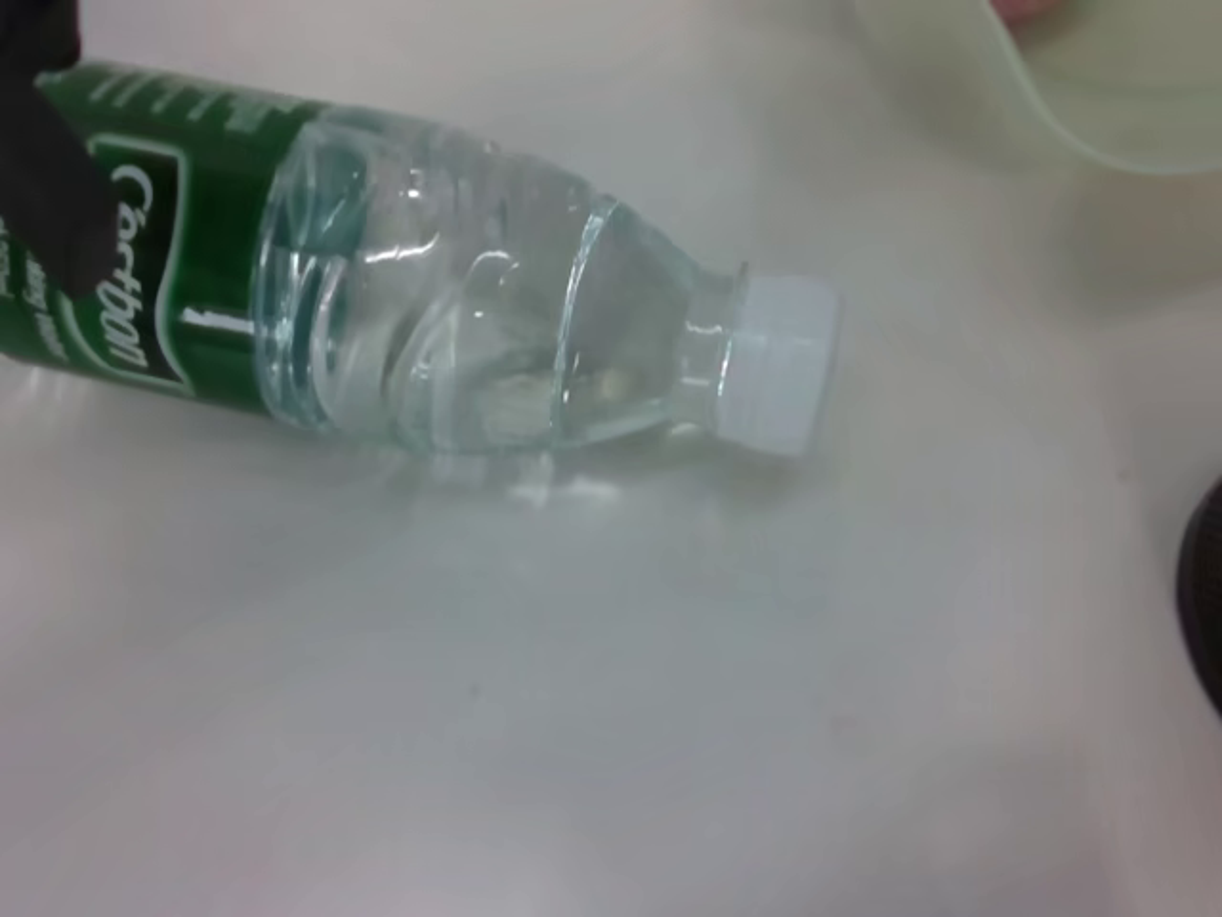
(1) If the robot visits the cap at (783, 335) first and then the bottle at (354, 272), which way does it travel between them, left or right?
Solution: Left.
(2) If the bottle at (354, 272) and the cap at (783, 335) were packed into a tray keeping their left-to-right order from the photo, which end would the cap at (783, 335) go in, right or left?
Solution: Right.
